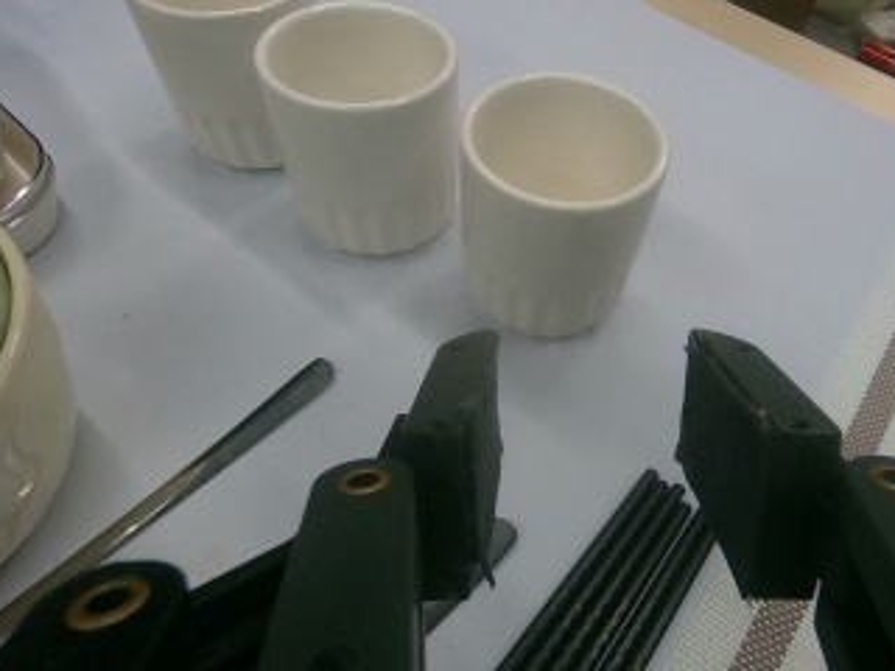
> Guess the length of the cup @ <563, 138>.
84 mm.
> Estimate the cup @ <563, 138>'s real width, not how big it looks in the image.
56 mm.
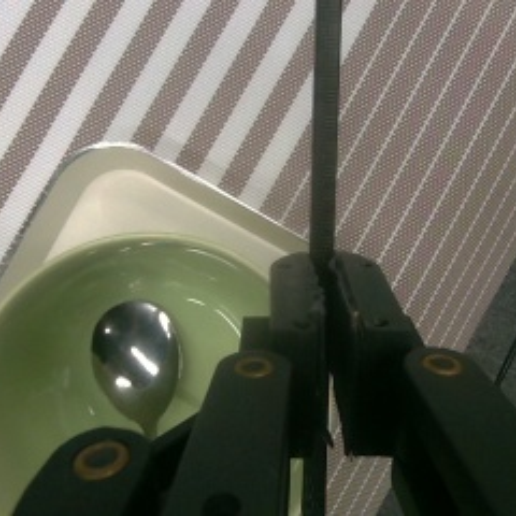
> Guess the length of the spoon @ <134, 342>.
48 mm.
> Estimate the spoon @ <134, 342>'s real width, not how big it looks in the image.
34 mm.
